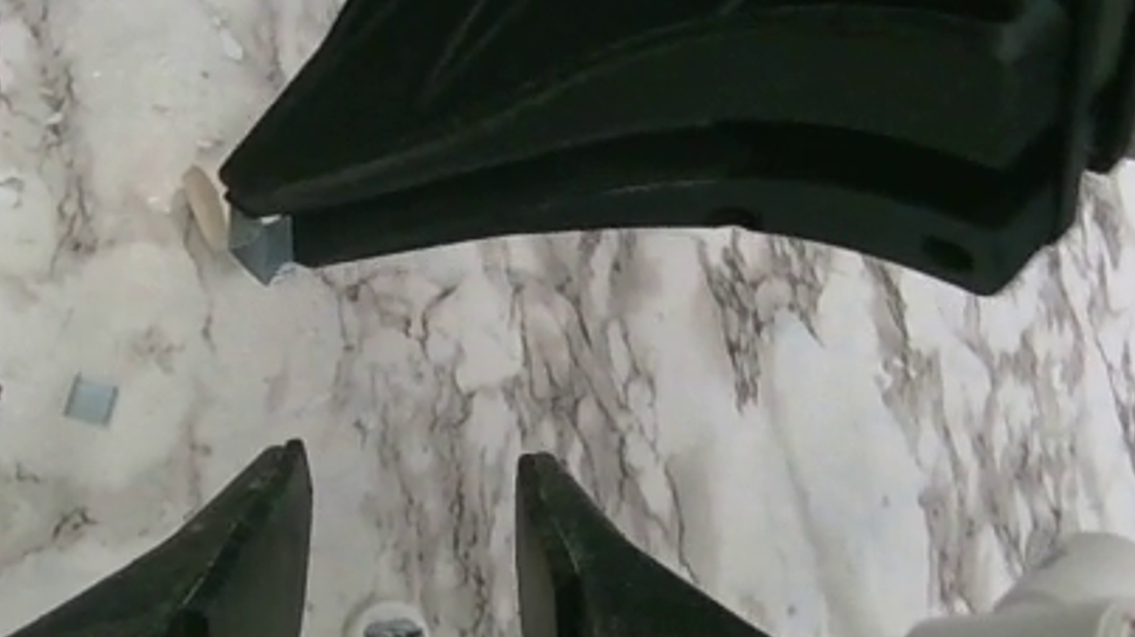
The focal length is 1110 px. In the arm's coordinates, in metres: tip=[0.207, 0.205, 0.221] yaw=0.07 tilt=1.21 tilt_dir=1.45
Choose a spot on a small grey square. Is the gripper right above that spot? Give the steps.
Small grey square: at (88, 398)
Where the gripper would land: (123, 593)
Gap right in the image ≈ -0.014 m
Gap up in the image ≈ 0.058 m
Image right, in the arm's axes = (cos(yaw), sin(yaw)) = (cos(0.07), sin(0.07)) = (0.998, 0.070)
Image up, in the arm's axes = (-sin(yaw), cos(yaw)) = (-0.070, 0.998)
Move = gap right × image right + gap up × image up = -0.014 × (0.998, 0.070) + 0.058 × (-0.070, 0.998) = (-0.018, 0.057) m
New position = tip + move = (0.207, 0.205) + (-0.018, 0.057) = (0.189, 0.262) m
Distance to move = √((-0.018)² + 0.057²) = 0.060 m
Lined up (within 0.02 m)? 0.060 ≥ 0.02, so no
